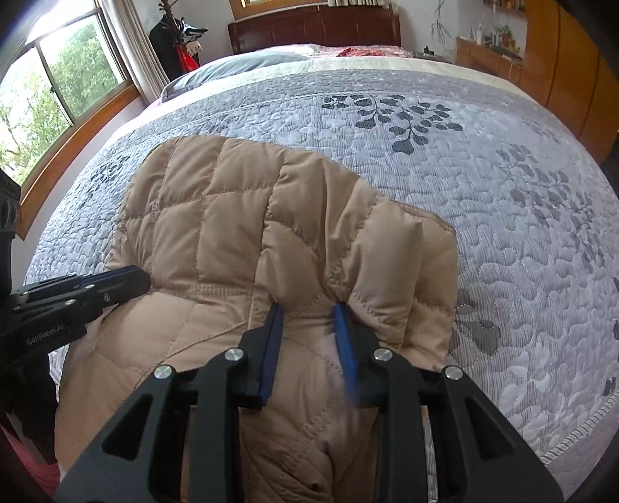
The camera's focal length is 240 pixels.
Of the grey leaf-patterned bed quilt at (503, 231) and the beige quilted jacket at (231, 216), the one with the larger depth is the grey leaf-patterned bed quilt.
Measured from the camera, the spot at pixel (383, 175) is 8.2 inches away.
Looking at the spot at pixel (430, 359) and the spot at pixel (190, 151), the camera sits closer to the spot at pixel (430, 359).
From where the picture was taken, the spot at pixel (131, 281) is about 4.9 inches away.
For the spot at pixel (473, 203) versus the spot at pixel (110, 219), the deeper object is the spot at pixel (110, 219).
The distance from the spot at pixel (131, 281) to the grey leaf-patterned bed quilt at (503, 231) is 11.4 inches.
